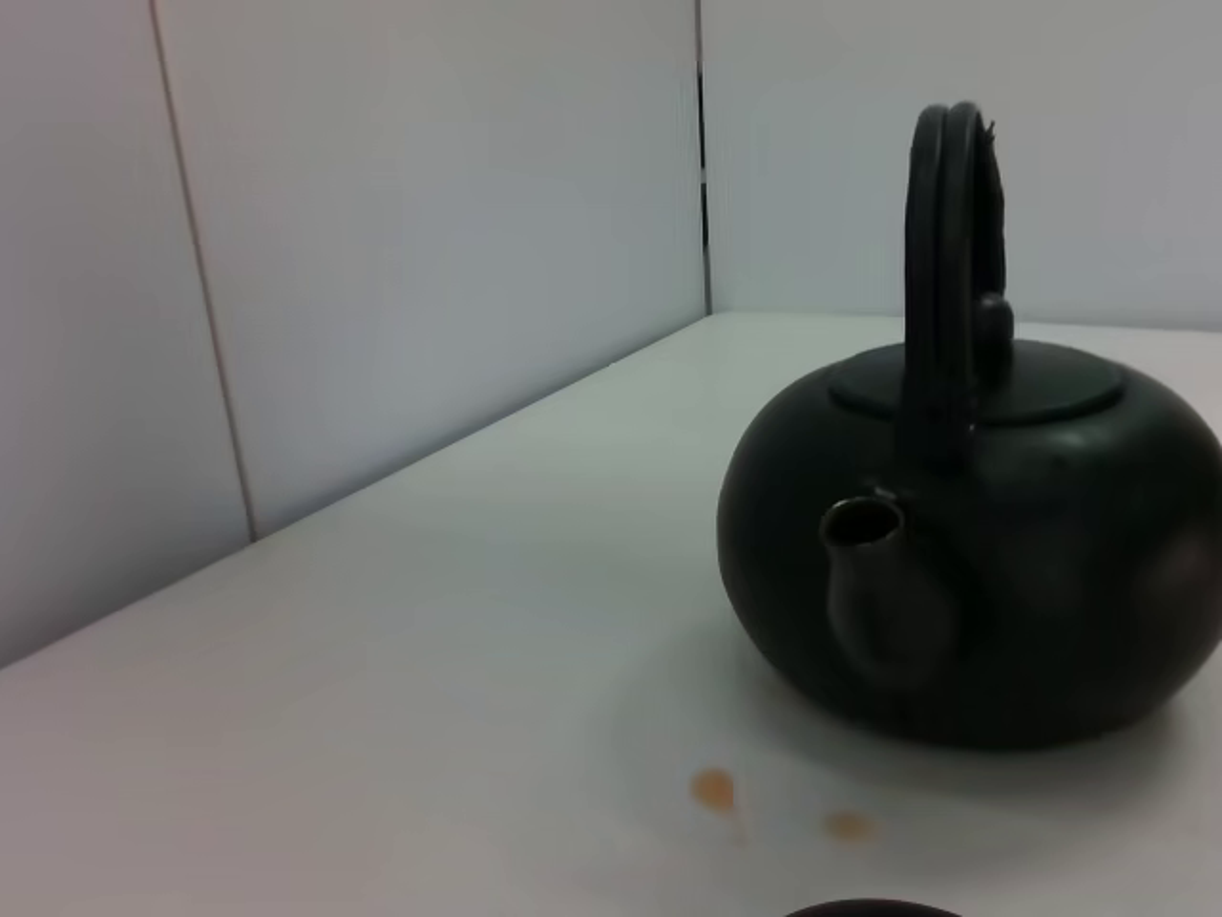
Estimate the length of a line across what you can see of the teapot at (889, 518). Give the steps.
True span ≈ 11.7 cm
Edge pixels: (743, 625), (1106, 361)
Span in pixels = √((1106 − 743)² + (625 − 361)²) = 449 px
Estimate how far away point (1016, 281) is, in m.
0.71
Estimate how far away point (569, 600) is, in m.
0.41
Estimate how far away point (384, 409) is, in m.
0.55
